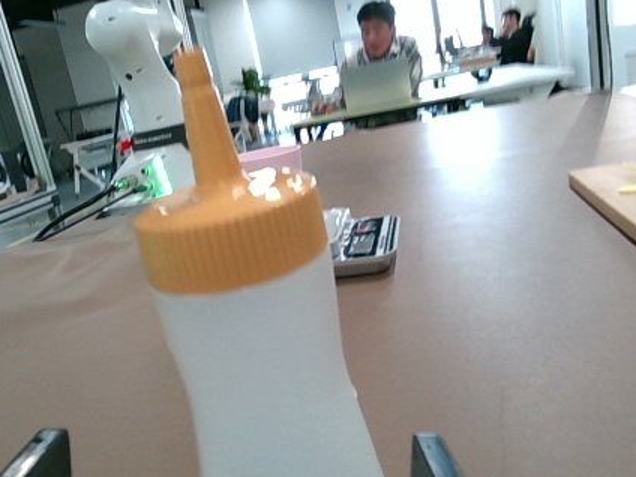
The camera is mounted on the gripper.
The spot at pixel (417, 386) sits 35 centimetres from the camera.
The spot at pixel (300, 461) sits 15 centimetres from the camera.
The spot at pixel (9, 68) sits 192 centimetres from the camera.
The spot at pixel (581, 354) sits 35 centimetres from the camera.
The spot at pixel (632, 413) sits 29 centimetres from the camera.
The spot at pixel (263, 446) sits 15 centimetres from the camera.
